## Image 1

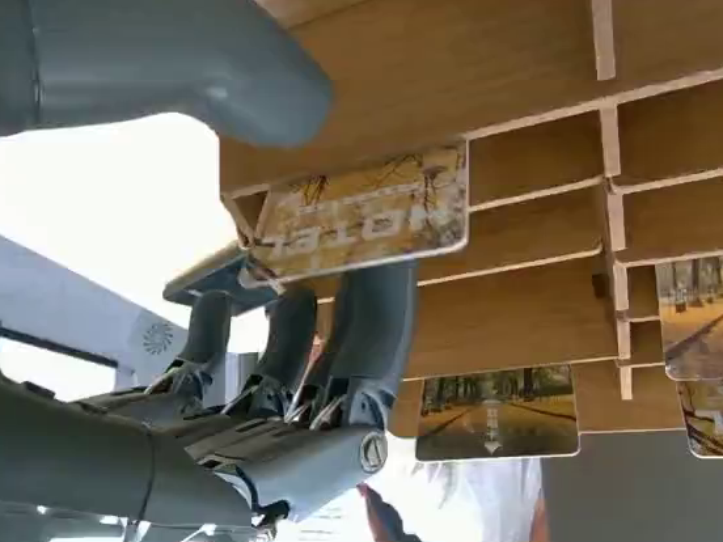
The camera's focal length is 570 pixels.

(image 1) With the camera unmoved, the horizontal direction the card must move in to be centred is left.
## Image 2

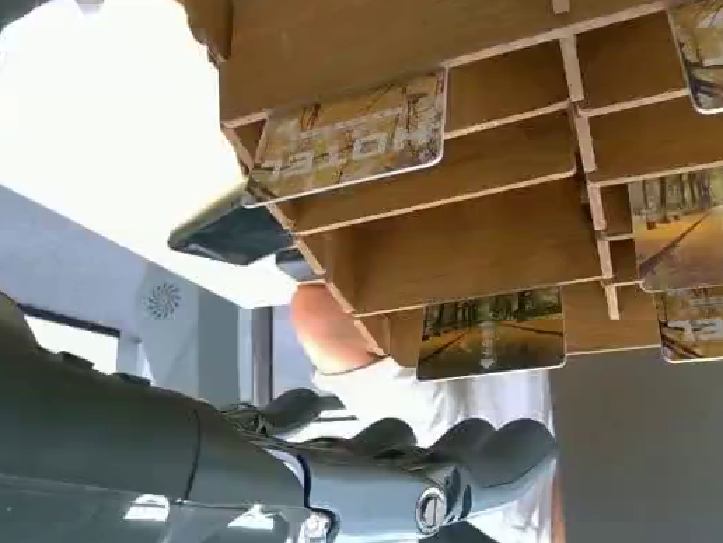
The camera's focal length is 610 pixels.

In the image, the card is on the right.
